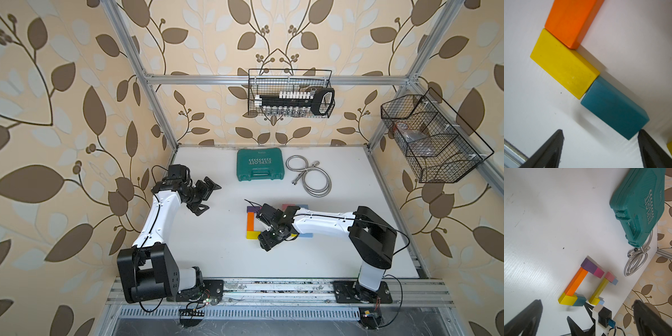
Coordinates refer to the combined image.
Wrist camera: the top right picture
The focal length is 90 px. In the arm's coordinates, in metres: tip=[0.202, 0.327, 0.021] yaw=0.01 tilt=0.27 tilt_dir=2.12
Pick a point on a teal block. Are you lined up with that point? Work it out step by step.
Teal block: at (613, 107)
Spot straight below the gripper: (600, 127)
Gap right in the picture ≈ 0.012 m
Gap up in the picture ≈ 0.032 m
Picture right, in the arm's axes = (cos(yaw), sin(yaw)) = (cos(0.01), sin(0.01)) = (1.000, 0.010)
Picture up, in the arm's axes = (-sin(yaw), cos(yaw)) = (-0.010, 1.000)
Move = gap right * picture right + gap up * picture up = 0.012 * (1.000, 0.010) + 0.032 * (-0.010, 1.000) = (0.012, 0.032) m
Goal = tip + move = (0.202, 0.327) + (0.012, 0.032) = (0.214, 0.359) m
Length of the move = sqrt(0.012^2 + 0.032^2) = 0.034 m
Lined up (within 0.02 m)? 0.034 >= 0.02, so no
